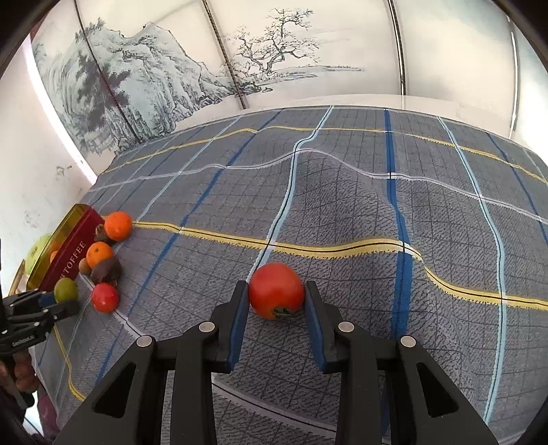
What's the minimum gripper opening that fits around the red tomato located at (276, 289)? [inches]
1.1 inches
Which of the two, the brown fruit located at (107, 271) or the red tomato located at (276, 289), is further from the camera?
the brown fruit
